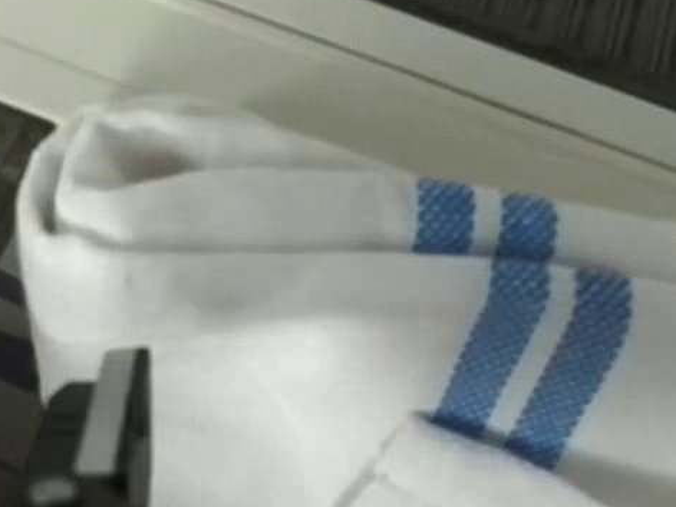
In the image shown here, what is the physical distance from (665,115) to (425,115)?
55mm

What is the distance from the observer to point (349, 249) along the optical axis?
211 millimetres

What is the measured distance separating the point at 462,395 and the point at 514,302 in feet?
0.068

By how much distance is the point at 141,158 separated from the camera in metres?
0.214

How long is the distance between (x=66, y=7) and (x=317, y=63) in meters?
0.058

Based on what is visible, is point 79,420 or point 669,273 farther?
point 669,273

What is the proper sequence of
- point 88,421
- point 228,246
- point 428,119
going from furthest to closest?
point 428,119 > point 228,246 > point 88,421

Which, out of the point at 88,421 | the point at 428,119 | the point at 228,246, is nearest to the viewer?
the point at 88,421

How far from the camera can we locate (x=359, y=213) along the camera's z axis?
211mm

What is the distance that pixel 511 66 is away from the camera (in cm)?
24.6

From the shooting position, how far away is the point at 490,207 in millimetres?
213

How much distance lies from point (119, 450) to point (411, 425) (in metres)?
0.092

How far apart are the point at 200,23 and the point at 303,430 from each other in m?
0.095

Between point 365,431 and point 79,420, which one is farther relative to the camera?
point 365,431

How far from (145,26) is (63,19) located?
1.8cm

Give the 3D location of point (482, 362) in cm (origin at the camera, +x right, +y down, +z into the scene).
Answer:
(2.8, 2.1, 20.8)

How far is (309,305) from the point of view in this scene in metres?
0.206

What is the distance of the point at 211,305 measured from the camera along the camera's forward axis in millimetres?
204

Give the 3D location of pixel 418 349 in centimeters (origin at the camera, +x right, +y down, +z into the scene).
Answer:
(1.5, 1.9, 20.8)

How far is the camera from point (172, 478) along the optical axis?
20.9cm

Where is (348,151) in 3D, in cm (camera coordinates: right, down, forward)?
(0.2, -2.2, 23.0)

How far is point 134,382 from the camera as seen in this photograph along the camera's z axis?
0.466 feet
